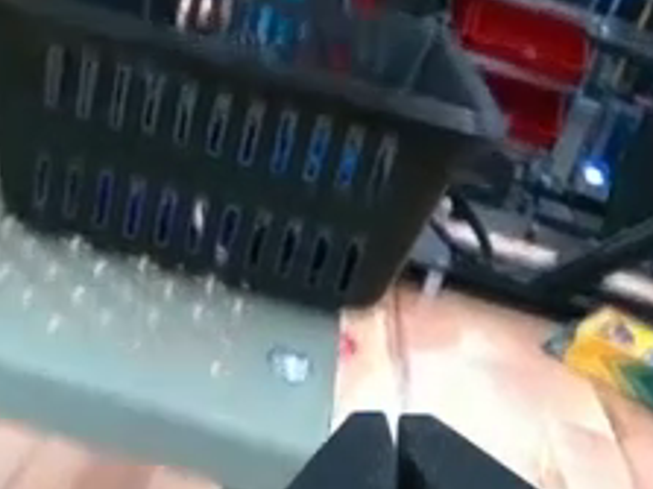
Given the point at [522, 4] and the point at [578, 352], the farther one from the lens is the point at [522, 4].
The camera sees the point at [303, 311] at a depth of 21.8 cm.
Between the point at [557, 139] and the point at [21, 472], the more distant from the lens is the point at [557, 139].
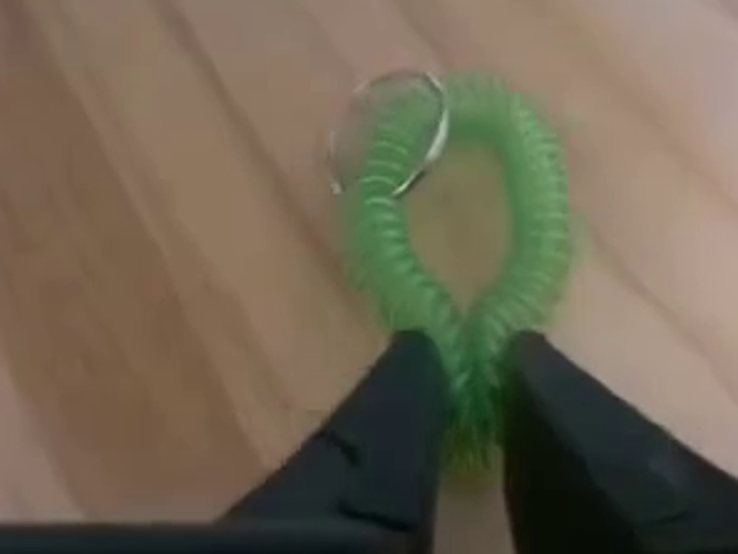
Given the point at [165, 493] and the point at [103, 110], the farther one from the lens is the point at [103, 110].
The camera sees the point at [555, 98] at a depth of 14.1 cm.
Between the point at [214, 33] and the point at [269, 321], the more distant from the lens is the point at [214, 33].
